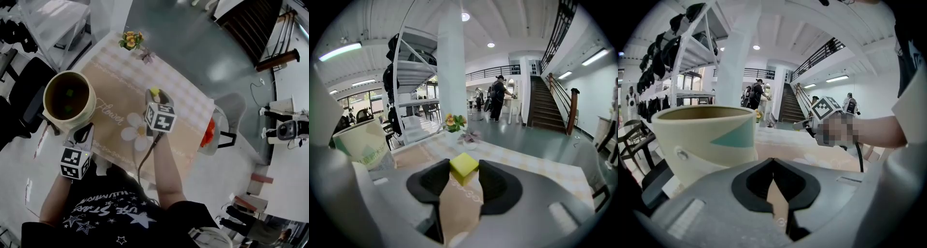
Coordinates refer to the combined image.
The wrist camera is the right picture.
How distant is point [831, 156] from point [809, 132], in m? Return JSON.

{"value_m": 0.209}

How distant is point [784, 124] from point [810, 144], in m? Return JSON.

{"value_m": 2.248}

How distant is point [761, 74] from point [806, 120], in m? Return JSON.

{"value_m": 6.497}

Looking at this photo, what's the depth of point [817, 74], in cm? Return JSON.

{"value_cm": 266.4}

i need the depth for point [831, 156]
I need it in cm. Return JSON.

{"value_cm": 30.2}

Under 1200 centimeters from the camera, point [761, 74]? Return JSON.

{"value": true}

